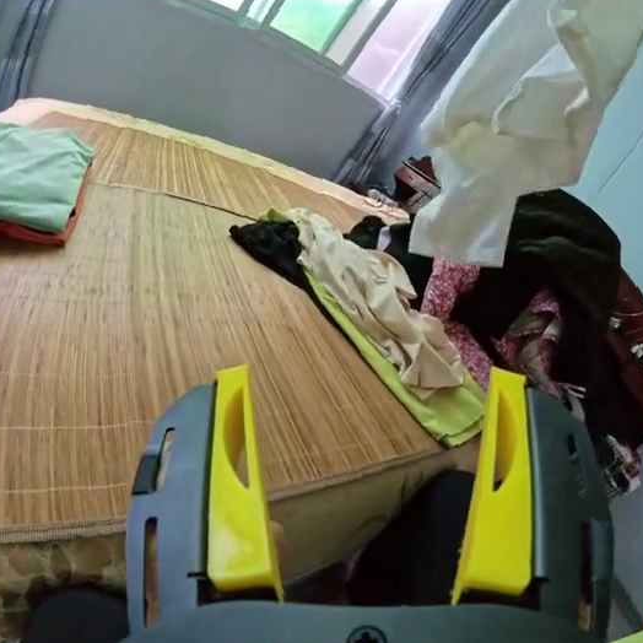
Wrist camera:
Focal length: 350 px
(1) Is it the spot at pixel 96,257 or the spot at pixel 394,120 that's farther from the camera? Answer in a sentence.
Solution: The spot at pixel 394,120 is deeper.
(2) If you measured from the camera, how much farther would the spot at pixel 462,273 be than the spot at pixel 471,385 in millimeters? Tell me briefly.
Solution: Around 172 mm deeper.
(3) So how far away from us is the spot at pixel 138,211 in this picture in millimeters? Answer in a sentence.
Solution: I'd say 735 mm.
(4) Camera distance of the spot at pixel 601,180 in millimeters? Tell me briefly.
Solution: Roughly 1533 mm from the viewpoint.
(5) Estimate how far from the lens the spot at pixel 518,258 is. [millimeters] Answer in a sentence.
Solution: It's about 867 mm away.
